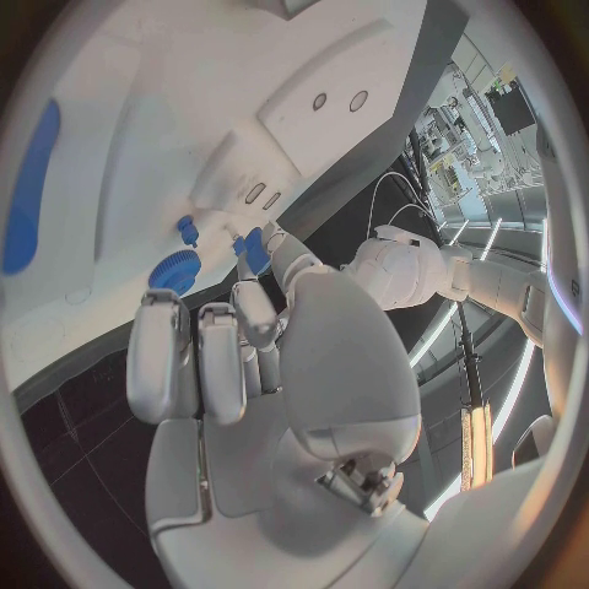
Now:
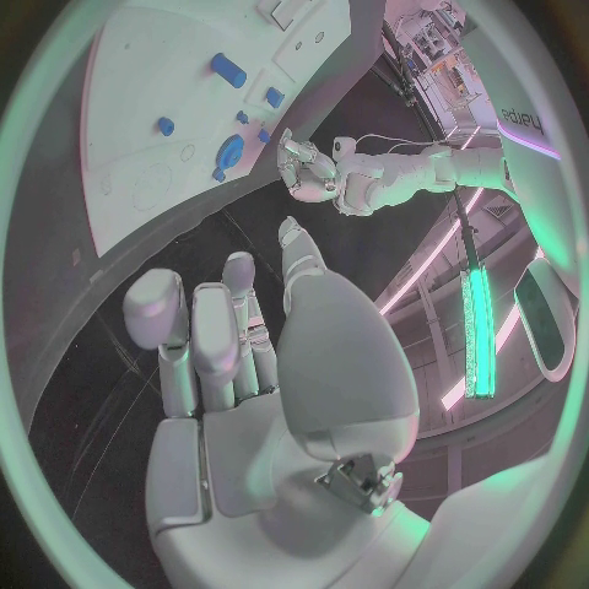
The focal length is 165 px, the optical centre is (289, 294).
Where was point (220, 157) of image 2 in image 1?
[153, 288]
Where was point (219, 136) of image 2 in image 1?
[144, 259]
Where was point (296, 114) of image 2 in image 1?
[296, 215]
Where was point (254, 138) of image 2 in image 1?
[226, 247]
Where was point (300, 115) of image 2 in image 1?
[300, 217]
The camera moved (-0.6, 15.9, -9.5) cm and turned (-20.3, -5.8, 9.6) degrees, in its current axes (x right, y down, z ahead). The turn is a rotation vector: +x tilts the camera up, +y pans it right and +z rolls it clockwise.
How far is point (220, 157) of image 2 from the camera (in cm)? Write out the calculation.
In image 1: (153, 288)
Lens distortion: too large to triangulate
Depth by eye ≈ 23.5 cm
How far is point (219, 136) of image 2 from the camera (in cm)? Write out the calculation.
In image 1: (144, 259)
Lens distortion: too large to triangulate
Depth by eye ≈ 20.2 cm
